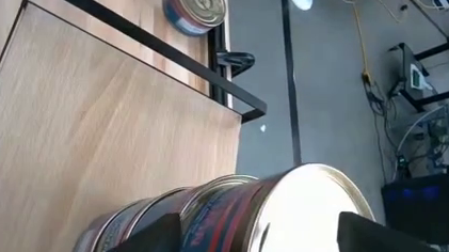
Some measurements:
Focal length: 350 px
Check whether the silver-topped uppermost tin located at [305, 241] lies right of the TCP. -> Yes.
